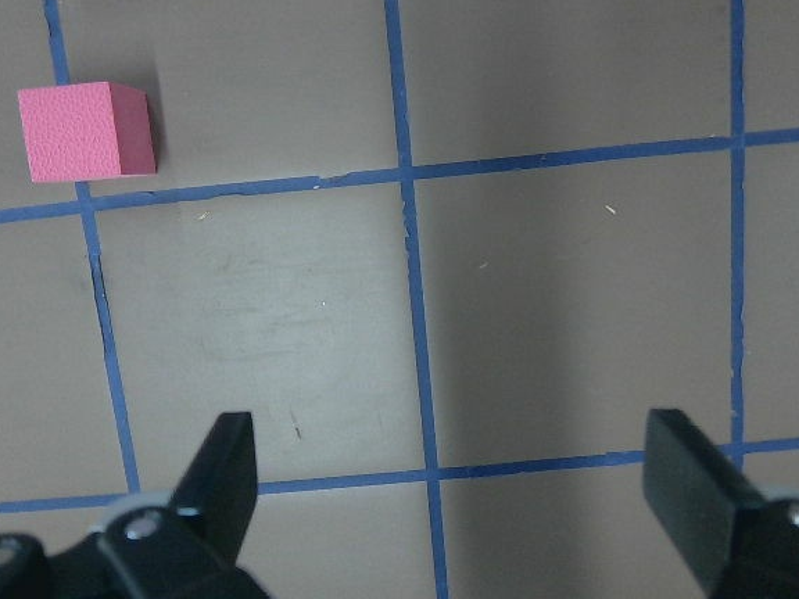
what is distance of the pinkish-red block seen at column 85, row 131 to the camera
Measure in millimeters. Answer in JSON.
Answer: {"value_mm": 412}
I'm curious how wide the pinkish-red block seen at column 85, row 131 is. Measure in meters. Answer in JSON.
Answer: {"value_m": 0.081}
